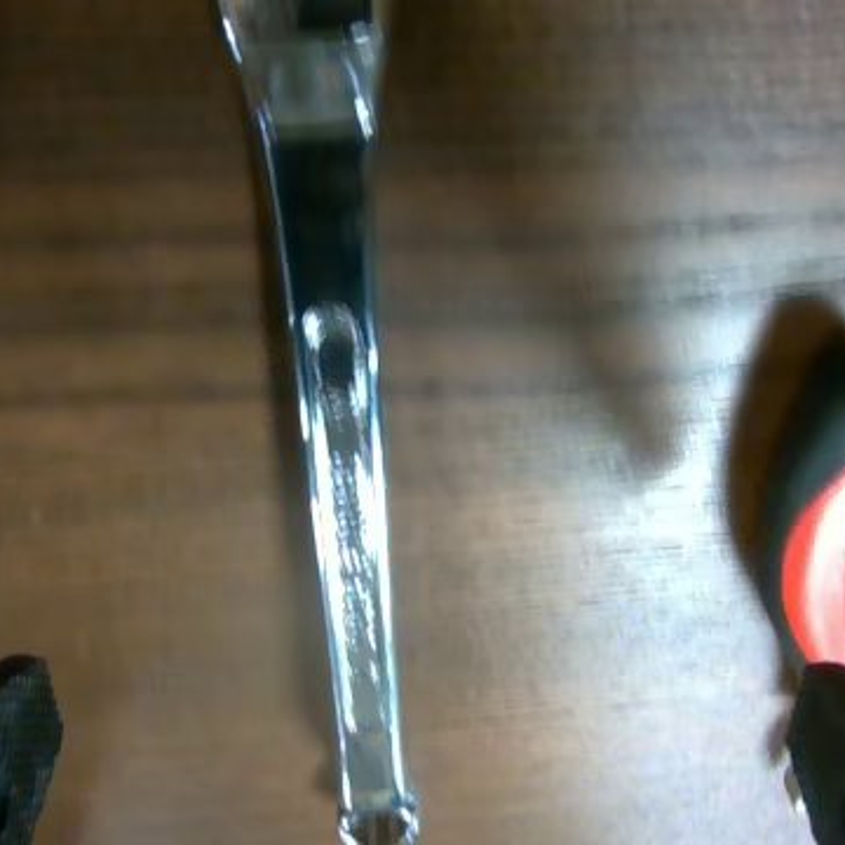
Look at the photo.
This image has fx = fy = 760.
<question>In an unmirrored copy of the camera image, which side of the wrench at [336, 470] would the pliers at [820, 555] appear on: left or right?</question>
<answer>right</answer>
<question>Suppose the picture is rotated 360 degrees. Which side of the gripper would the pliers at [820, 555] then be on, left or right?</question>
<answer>right</answer>
